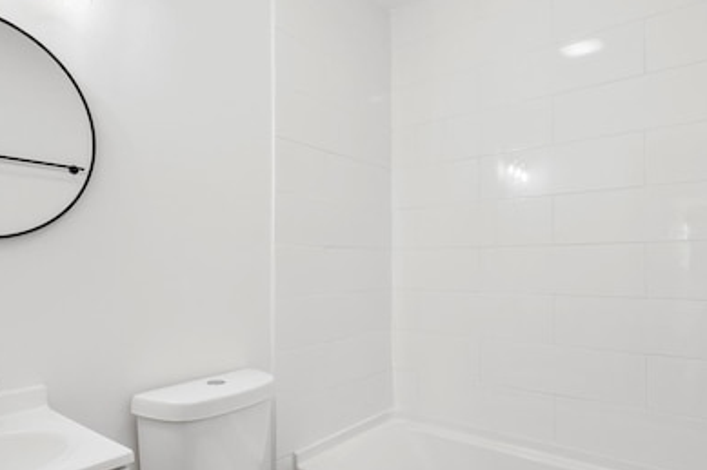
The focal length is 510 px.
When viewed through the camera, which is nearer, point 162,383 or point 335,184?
point 162,383

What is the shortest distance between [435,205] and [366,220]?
0.34 meters

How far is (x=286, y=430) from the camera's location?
195cm

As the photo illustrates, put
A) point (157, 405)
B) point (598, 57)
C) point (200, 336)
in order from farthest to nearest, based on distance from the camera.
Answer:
1. point (598, 57)
2. point (200, 336)
3. point (157, 405)

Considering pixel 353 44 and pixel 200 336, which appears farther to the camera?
pixel 353 44

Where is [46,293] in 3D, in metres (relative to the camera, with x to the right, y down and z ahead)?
(-0.82, 0.16, 1.29)

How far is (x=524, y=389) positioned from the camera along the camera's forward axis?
222 centimetres

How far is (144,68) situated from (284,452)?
1463mm

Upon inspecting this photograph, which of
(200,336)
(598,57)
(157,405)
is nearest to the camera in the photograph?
(157,405)

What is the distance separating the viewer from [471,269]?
7.83 feet

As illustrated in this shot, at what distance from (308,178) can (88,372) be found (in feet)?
3.74

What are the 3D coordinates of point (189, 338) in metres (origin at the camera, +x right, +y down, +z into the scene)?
(-0.55, 0.35, 1.65)

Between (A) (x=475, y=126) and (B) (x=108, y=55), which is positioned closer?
(B) (x=108, y=55)

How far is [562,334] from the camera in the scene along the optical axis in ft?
7.06

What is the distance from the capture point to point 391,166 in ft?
8.72

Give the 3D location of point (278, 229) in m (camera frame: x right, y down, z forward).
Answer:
(-0.30, -0.02, 1.99)

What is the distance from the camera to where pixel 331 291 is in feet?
7.31

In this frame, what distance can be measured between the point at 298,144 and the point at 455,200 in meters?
0.80

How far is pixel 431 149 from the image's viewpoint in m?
2.54

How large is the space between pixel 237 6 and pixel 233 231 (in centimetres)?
83

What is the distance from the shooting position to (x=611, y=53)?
211cm

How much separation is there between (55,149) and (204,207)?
51 centimetres

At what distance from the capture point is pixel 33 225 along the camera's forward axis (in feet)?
4.15
